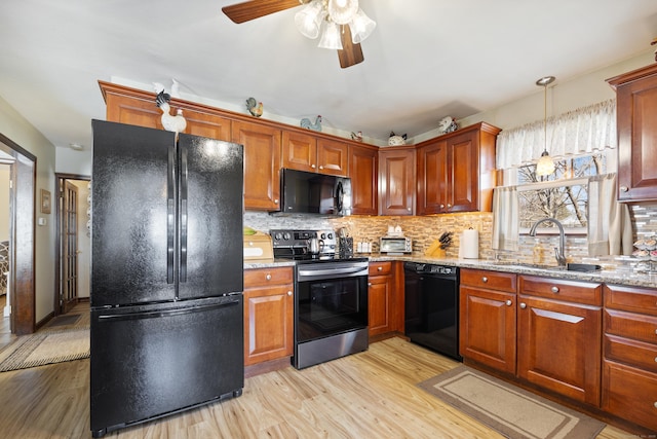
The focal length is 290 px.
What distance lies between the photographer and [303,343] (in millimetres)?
2574

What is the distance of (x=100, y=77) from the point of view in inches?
97.9

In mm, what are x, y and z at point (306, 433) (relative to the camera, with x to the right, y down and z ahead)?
(-131, 1272, 1742)

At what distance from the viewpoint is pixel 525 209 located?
287 cm

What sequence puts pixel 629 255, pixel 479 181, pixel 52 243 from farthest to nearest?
pixel 52 243 → pixel 479 181 → pixel 629 255

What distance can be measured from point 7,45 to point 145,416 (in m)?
2.68

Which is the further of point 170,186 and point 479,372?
point 479,372

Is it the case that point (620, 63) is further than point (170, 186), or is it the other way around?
point (620, 63)

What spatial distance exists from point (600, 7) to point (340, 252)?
8.93 feet

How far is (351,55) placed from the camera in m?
1.73

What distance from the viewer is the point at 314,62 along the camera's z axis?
7.53 feet

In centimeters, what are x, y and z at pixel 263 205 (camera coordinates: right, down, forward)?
(-63, -14, 284)

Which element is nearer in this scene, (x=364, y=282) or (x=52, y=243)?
(x=364, y=282)

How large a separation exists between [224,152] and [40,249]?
11.6 ft

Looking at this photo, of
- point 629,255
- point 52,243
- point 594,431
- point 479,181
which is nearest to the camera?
point 594,431

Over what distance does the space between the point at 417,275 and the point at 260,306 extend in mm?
1630

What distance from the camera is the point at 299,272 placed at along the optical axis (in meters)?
2.55

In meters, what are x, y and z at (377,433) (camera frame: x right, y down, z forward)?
(0.29, 1.27, 1.74)

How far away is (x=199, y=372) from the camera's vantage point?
6.39 feet

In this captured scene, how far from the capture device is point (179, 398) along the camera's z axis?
188 centimetres

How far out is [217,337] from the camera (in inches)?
79.3

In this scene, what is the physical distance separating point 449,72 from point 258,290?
240cm

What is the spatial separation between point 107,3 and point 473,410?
3.38 m
